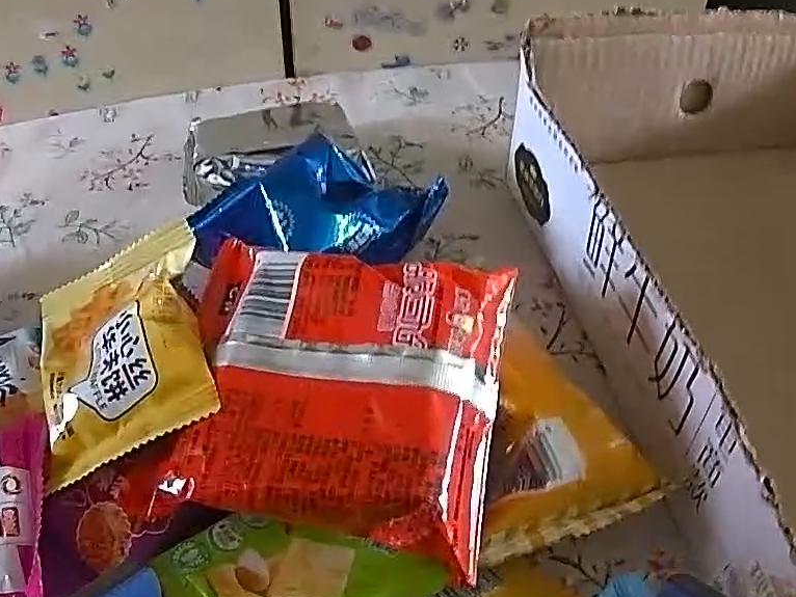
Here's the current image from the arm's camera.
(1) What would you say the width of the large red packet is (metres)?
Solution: 0.076 metres.
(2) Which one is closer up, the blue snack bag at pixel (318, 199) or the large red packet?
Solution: The large red packet.
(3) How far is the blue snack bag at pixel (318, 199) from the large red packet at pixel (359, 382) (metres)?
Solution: 0.104 metres.
